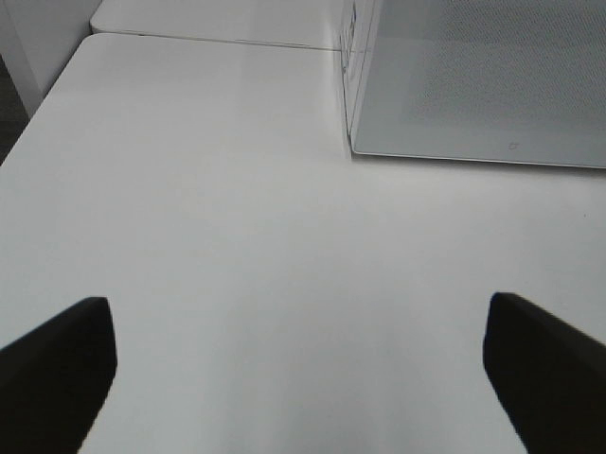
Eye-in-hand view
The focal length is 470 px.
What's the z-distance of the spot at (509, 88) from the camera?
a: 22.8 cm b: 45.1 cm
b
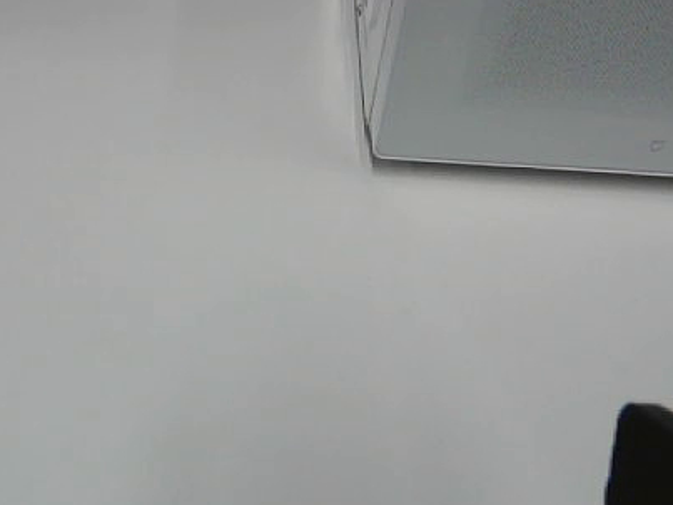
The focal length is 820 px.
What's the z-distance of the spot at (478, 49) from the camera?
a: 307.1 cm b: 86.6 cm c: 46.0 cm d: 163.1 cm
c
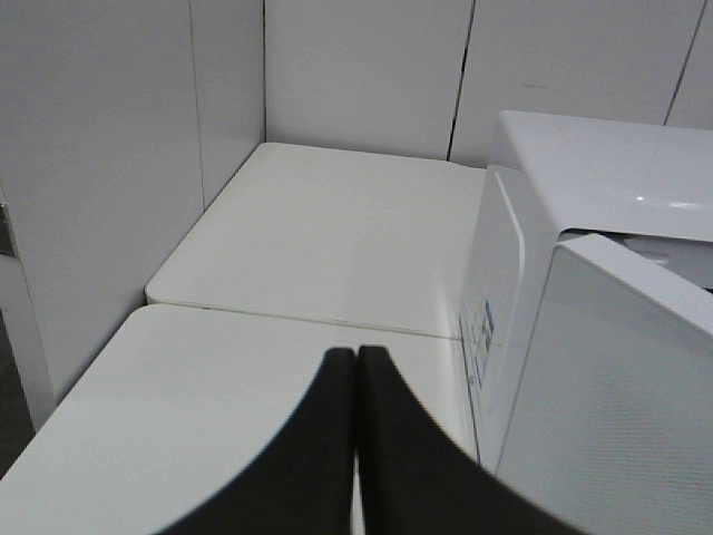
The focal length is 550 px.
What's the z-distance of the spot at (427, 129) from the camera?
a: 107.6 cm b: 51.6 cm
a
